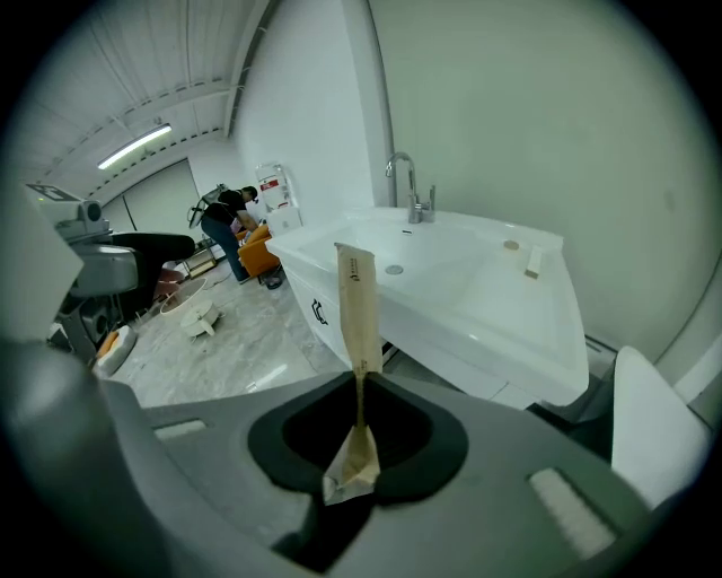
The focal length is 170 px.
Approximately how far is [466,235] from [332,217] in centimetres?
90.6

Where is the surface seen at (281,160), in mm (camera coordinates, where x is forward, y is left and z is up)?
(1287, 749, 1189)

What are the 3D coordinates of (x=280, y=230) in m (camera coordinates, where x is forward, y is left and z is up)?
(1.488, 0.775, 0.550)

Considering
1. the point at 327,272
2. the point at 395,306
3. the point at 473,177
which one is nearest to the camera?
the point at 395,306

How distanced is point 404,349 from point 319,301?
382mm

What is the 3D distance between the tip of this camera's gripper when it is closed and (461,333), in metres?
0.16

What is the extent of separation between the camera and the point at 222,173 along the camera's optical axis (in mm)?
2602

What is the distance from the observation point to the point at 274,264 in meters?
2.01

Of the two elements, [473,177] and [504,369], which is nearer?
[504,369]

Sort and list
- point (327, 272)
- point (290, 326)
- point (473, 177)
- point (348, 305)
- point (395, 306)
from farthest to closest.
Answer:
1. point (290, 326)
2. point (473, 177)
3. point (327, 272)
4. point (395, 306)
5. point (348, 305)

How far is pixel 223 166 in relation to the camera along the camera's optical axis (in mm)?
2552

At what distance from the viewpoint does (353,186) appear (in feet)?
2.74

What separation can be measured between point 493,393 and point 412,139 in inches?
36.11

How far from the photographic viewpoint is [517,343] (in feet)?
0.52

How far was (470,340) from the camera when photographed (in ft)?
0.60

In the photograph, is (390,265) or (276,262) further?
(276,262)

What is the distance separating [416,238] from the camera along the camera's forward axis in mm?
594

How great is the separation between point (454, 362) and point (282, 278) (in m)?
2.17

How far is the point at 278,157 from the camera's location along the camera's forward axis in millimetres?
1305

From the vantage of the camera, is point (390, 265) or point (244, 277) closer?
point (390, 265)

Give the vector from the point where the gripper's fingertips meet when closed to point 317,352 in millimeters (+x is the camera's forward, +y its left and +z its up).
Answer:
(992, 295, -378)

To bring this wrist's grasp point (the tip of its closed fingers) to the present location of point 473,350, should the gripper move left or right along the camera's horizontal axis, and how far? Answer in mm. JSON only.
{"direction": "right", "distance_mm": 146}

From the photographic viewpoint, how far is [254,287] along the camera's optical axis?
78.50 inches

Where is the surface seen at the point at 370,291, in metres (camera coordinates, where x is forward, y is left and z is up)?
(0.131, -0.006, -0.002)

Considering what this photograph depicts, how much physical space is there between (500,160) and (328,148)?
0.86 m

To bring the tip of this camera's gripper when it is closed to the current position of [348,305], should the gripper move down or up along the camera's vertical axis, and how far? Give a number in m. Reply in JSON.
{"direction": "up", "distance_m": 0.041}

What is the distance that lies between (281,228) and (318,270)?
53.91 inches
